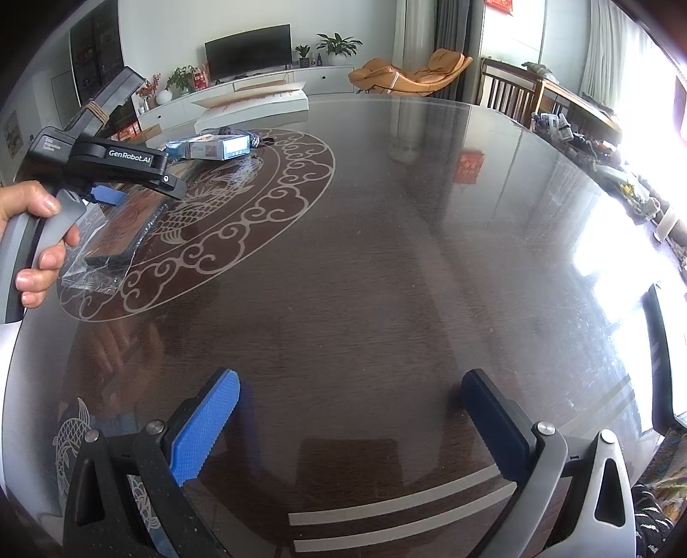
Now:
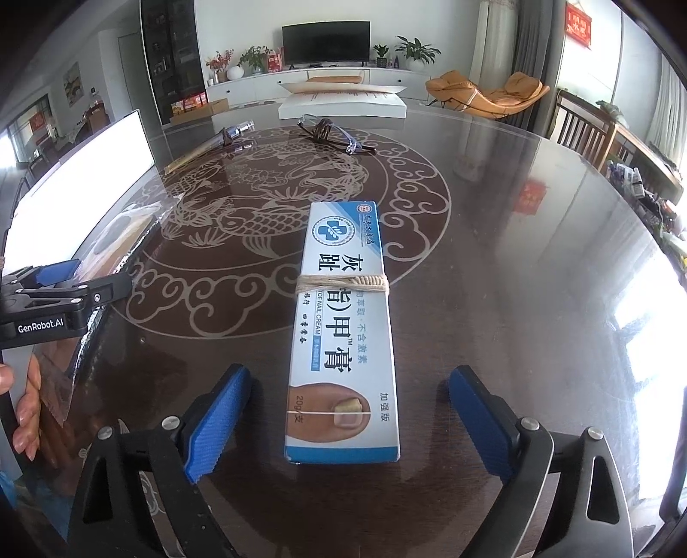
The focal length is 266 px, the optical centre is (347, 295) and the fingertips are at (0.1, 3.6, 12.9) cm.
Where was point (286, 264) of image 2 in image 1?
[191, 245]
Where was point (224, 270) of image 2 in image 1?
[147, 262]
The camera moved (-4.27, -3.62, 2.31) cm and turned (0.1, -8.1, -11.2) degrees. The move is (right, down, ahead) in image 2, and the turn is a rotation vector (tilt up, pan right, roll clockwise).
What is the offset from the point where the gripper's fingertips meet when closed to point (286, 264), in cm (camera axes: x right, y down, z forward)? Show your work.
Match in image 1: (191, 245)
Lens distortion: too large to triangulate
Depth by eye ≈ 15.6 cm
Right of the camera = (x − centre x) × depth / focal length = (286 − 347) × 15.6 / 266 = -3.6 cm
Down from the camera = (y − centre y) × depth / focal length = (264 − 295) × 15.6 / 266 = -1.8 cm
From the fingertips = (right, down, depth) − fingertips = (-3.6, -1.8, 15.6) − (0.1, 3.6, 12.9) = (-3.7, -5.4, 2.7) cm
If I closed now, would that point be between the fingertips? no
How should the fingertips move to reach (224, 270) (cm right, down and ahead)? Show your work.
Match in image 1: (147, 262)
Lens distortion: too large to triangulate
Depth by eye ≈ 15.4 cm
Right of the camera ≈ -7.8 cm
Down from the camera ≈ -1.6 cm
From the fingertips = (right, down, depth) − fingertips = (-7.8, -1.6, 15.4) − (0.1, 3.6, 12.9) = (-7.9, -5.2, 2.5) cm
If I closed now, would that point be between the fingertips? no
